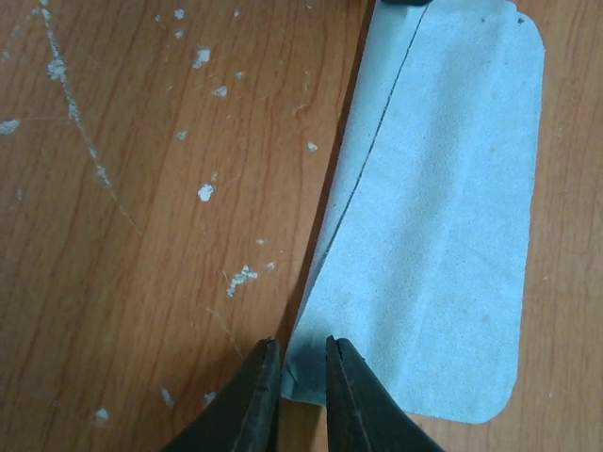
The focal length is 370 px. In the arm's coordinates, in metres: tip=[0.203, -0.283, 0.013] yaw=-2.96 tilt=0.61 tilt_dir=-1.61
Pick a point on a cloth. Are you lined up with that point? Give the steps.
Cloth: pixel (417, 270)
Going straight down, the gripper lands at: (302, 360)
Gap right in the image ≈ 0.034 m
Gap up in the image ≈ 0.024 m
Image right, in the arm's axes = (cos(yaw), sin(yaw)) = (cos(-2.96), sin(-2.96)) = (-0.984, -0.181)
Image up, in the arm's axes = (-sin(yaw), cos(yaw)) = (0.181, -0.984)
Move = gap right × image right + gap up × image up = 0.034 × (-0.984, -0.181) + 0.024 × (0.181, -0.984) = (-0.029, -0.030) m
Goal = tip + move = (0.203, -0.283) + (-0.029, -0.030) = (0.174, -0.313) m
Distance to move = √((-0.029)² + (-0.030)²) = 0.042 m
Lined up (within 0.02 m)? 0.042 ≥ 0.02, so no
